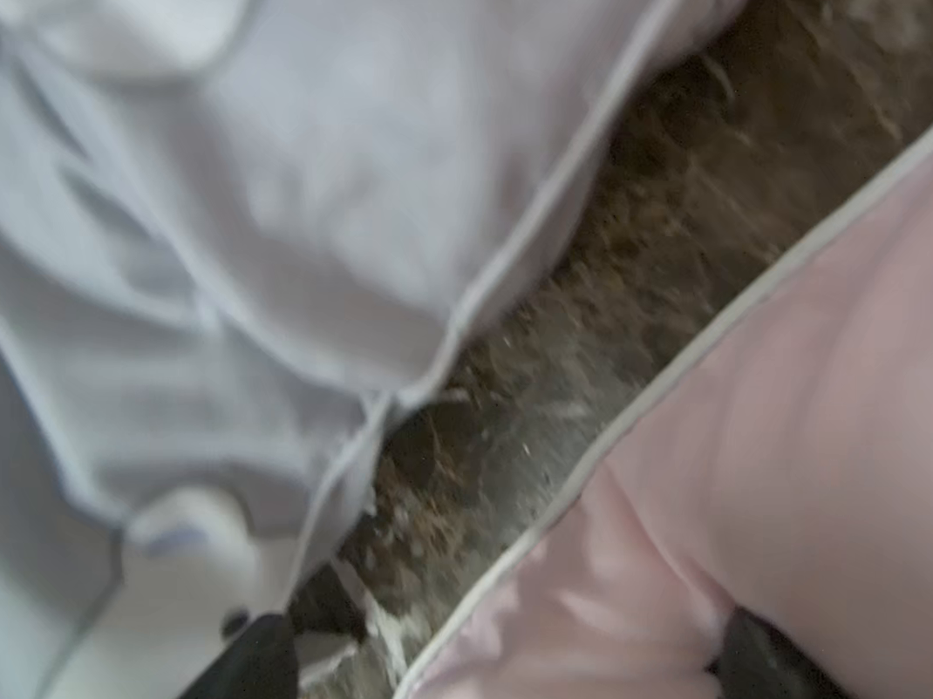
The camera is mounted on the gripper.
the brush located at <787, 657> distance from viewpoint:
No brush visible
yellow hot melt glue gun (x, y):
Yellow hot melt glue gun not found
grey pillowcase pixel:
<220, 153>
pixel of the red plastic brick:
Not found
